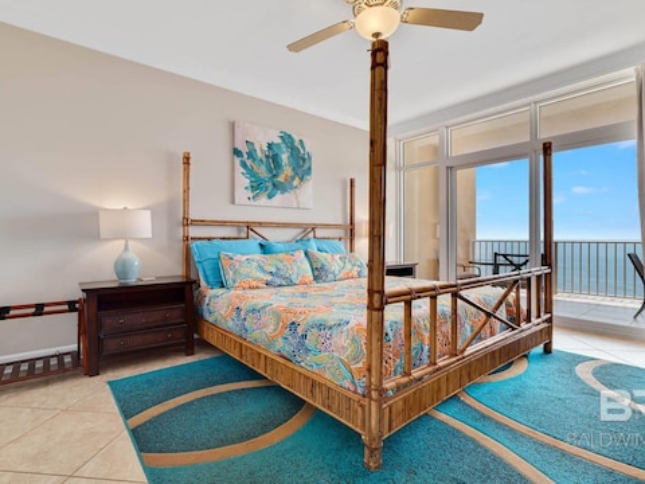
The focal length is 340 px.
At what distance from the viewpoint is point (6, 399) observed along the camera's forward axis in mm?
2204

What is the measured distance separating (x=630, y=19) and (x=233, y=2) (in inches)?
123

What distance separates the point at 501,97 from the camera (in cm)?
423

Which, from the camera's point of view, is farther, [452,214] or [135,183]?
[452,214]

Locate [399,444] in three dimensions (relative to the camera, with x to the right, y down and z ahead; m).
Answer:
(0.40, 1.05, 1.79)

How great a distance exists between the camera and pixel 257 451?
1721 millimetres

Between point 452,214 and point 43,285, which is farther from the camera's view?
point 452,214

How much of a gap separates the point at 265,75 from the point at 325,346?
9.92ft

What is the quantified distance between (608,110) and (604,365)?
2.65 metres

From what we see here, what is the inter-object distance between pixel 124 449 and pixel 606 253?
6.71 metres

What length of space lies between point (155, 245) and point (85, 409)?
1642mm

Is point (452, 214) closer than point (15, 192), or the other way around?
point (15, 192)

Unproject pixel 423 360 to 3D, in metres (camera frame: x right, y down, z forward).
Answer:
(0.57, 0.67, 1.95)

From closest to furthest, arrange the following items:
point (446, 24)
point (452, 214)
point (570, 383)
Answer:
point (446, 24) < point (570, 383) < point (452, 214)

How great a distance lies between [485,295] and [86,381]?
3043 mm

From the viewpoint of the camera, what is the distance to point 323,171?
15.6ft

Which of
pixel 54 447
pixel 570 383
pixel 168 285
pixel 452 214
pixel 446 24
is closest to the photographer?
pixel 54 447

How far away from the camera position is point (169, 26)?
9.14 ft

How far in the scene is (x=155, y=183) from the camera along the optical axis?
11.0ft

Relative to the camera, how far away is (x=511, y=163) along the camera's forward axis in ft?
14.7

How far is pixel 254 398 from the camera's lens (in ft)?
7.43

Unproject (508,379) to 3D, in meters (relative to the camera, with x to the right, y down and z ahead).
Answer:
(1.37, 1.02, 2.57)

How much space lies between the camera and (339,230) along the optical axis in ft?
16.1
